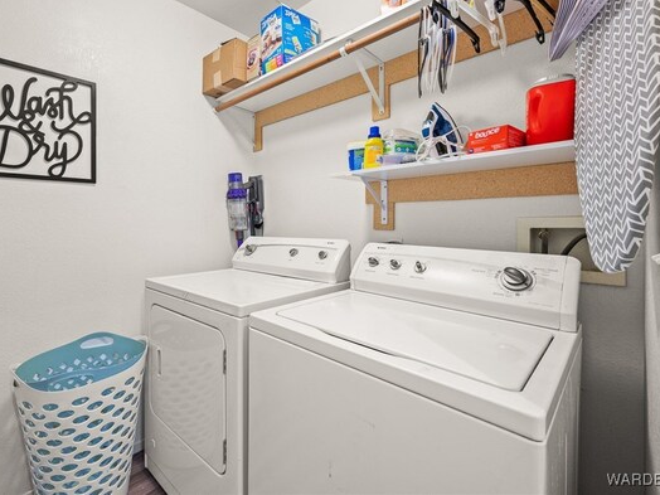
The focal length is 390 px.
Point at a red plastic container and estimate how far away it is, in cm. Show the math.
Position in the image: (551, 110)
Endpoints: (540, 144), (561, 76)
Size in the image = √((561 - 540)² + (144 - 76)²) = 71 px
Physical size ≈ 17.8 cm
Distance from the camera = focal length × physical size / size in the image = 390 × 17.8 / 71 = 97.8 cm
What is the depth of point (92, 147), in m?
1.454
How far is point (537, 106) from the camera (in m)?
1.005
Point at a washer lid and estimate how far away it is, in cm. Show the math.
Position in the image: (431, 335)
Endpoints: (277, 312), (539, 358)
Size in the image = √((539 - 277)² + (358 - 312)²) = 266 px
Physical size ≈ 59.4 cm
Distance from the camera = focal length × physical size / size in the image = 390 × 59.4 / 266 = 87.1 cm
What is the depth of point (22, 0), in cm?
131.3
